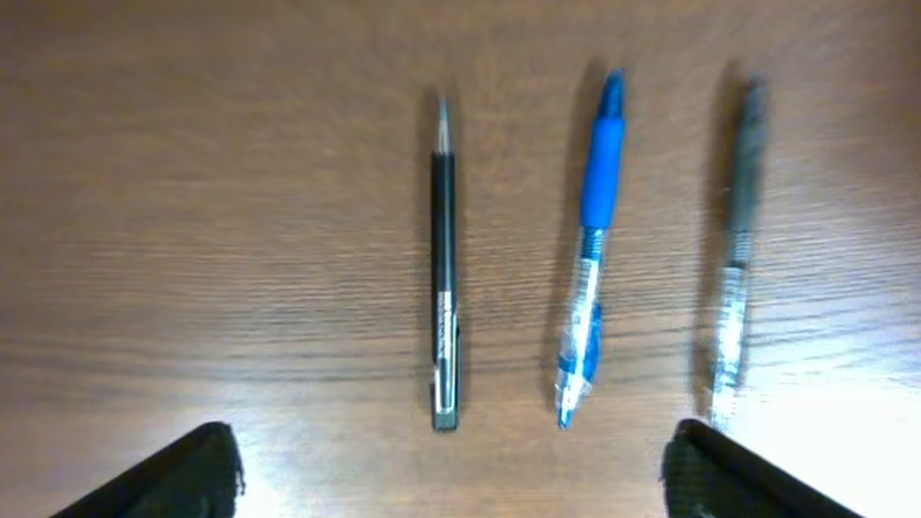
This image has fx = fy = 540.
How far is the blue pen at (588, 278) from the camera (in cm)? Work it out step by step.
True size ≈ 14.7 cm
Opposite edges: (570, 425), (614, 70)
Apparent size = √((614 − 570)² + (425 − 70)²) = 358 px
Distance from the camera = focal length × true size / apparent size = 540 × 14.7 / 358 = 22.2 cm
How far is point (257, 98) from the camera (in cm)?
20.7
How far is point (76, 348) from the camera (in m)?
0.24
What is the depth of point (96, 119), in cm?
21.2
